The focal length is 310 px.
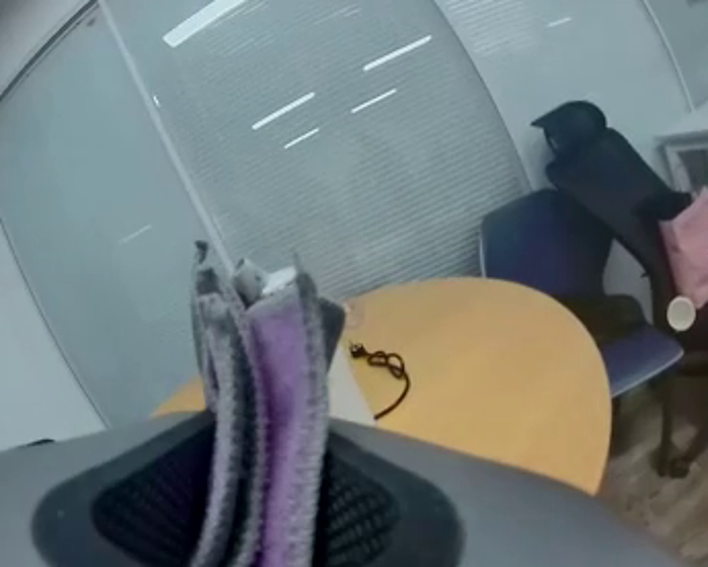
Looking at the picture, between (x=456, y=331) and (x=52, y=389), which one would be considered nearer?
(x=456, y=331)

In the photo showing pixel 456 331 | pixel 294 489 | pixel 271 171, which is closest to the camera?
pixel 294 489

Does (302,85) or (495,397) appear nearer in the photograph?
(495,397)

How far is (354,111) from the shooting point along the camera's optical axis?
952 mm

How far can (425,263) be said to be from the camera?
1101 millimetres

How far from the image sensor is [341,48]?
88.8 centimetres

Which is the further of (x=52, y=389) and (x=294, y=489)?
(x=52, y=389)

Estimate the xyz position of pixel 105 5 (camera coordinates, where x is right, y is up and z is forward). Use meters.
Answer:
(-0.938, 1.175, 0.701)

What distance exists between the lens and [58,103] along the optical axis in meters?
0.793

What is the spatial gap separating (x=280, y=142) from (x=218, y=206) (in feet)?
1.040

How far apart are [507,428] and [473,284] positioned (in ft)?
1.511

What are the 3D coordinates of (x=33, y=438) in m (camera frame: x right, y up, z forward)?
(-1.398, -0.800, 0.871)

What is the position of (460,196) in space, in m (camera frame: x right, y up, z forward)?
(0.367, 0.283, 1.048)

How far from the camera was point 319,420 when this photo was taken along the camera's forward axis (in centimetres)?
7.4

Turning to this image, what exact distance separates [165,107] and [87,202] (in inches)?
20.98

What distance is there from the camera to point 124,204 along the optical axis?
0.954 meters

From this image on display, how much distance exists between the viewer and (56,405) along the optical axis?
1.020 metres

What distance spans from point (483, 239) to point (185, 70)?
3.878 feet

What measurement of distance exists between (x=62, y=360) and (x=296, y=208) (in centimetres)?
142.9

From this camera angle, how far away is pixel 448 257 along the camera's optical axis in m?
1.100

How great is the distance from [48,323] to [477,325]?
70.05 inches

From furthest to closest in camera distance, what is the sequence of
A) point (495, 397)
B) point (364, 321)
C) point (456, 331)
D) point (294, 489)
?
1. point (364, 321)
2. point (456, 331)
3. point (495, 397)
4. point (294, 489)

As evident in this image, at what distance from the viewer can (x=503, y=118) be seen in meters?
0.983
